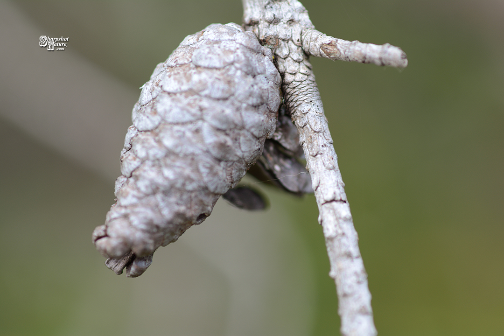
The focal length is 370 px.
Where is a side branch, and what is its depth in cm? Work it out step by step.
Position in the image: (352, 50)
Edge pixels: (301, 40), (407, 59)
Size in pixels = sqrt((407 - 301)**2 + (59 - 40)**2) = 108 px
True size ~ 2.3 cm
Depth = focal length * true size / size in pixels = 370 * 2.3 / 108 = 7.9 cm
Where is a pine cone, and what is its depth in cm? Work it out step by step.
Position in the image: (189, 140)
Edge pixels: (117, 271), (252, 33)
Size in pixels = sqrt((252 - 117)**2 + (271 - 33)**2) = 274 px
True size ~ 6.1 cm
Depth = focal length * true size / size in pixels = 370 * 6.1 / 274 = 8.2 cm
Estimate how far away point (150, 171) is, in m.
0.082
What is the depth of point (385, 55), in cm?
7.5
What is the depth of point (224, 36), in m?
0.089
